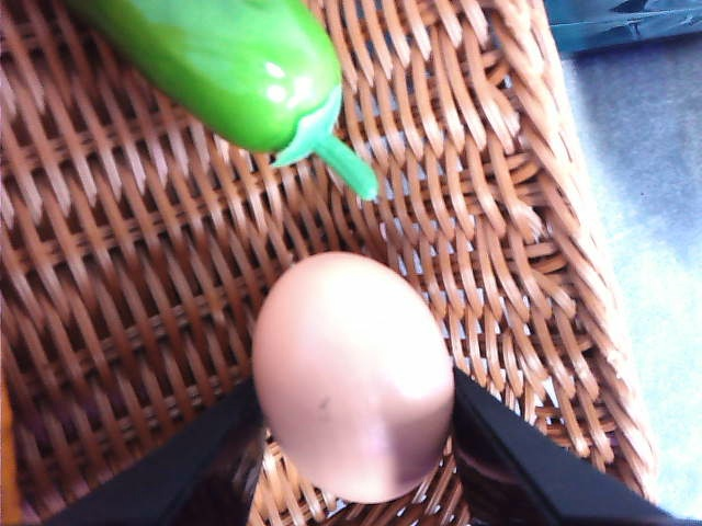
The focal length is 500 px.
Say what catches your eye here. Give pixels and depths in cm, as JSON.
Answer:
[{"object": "basket", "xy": [133, 318], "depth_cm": 11.8}, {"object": "egg", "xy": [353, 376], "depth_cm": 9.3}]

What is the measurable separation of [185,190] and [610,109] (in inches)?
6.89

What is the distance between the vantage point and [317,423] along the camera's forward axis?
9.4 cm

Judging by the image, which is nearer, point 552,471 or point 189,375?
point 552,471

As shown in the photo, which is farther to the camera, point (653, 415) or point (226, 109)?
point (653, 415)

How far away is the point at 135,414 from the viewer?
118 mm

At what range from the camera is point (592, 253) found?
112 millimetres

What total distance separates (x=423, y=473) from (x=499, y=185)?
0.211 feet

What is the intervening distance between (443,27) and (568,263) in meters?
0.06

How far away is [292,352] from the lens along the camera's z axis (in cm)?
9.7

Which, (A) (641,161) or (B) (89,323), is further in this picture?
(A) (641,161)

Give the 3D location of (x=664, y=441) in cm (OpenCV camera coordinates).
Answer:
(13.6, 8.2, 22.8)

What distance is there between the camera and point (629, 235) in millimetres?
214

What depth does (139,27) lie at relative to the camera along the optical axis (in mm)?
94

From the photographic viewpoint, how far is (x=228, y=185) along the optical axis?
0.12m

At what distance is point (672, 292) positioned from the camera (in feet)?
0.75

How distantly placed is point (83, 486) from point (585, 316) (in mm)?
122

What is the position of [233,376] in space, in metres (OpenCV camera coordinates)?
(-0.034, 0.029, 0.128)
